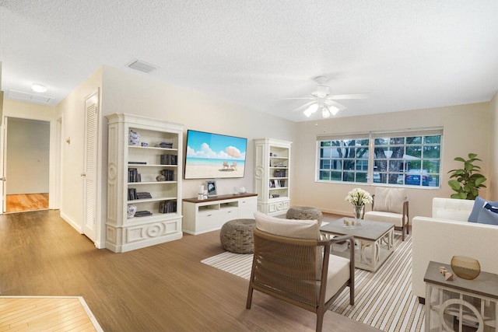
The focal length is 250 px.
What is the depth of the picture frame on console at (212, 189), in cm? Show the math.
Edge pixels: (210, 180), (212, 196)
Physical span ≈ 33.9 cm
Apparent span = √((212 − 210)² + (196 − 180)²) = 16 px
Distance = focal length × physical span / apparent span = 250 × 33.9 / 16 = 529.7 cm
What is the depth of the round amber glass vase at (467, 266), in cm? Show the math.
Edge pixels: (450, 267), (481, 267)
Physical span ≈ 21.2 cm
Apparent span = 481 − 450 = 31 px
Distance = focal length × physical span / apparent span = 250 × 21.2 / 31 = 171.0 cm
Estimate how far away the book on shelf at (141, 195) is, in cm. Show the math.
Edge pixels: (127, 196), (151, 195)
Physical span ≈ 36.8 cm
Apparent span = √((151 − 127)² + (196 − 195)²) = 24 px
Distance = focal length × physical span / apparent span = 250 × 36.8 / 24 = 383.3 cm
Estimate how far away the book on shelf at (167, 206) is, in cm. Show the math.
Edge pixels: (158, 206), (177, 206)
Physical span ≈ 31.6 cm
Apparent span = 177 − 158 = 19 px
Distance = focal length × physical span / apparent span = 250 × 31.6 / 19 = 415.8 cm
